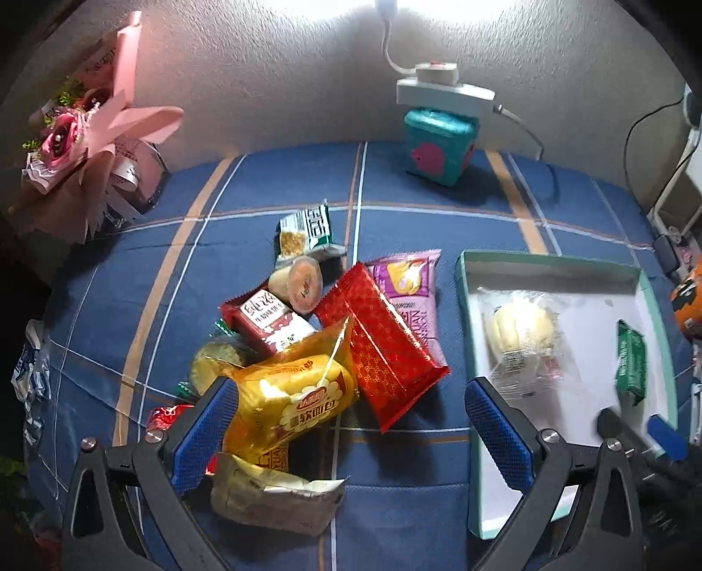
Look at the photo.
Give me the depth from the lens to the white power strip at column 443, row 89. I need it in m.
around 0.217m
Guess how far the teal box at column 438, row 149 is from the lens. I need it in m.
around 0.260m
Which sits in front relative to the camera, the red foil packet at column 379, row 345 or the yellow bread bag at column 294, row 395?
the yellow bread bag
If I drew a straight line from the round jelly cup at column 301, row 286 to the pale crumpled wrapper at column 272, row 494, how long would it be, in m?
around 0.157m
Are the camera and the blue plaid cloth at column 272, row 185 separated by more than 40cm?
no
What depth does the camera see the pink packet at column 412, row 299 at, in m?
around 0.192m
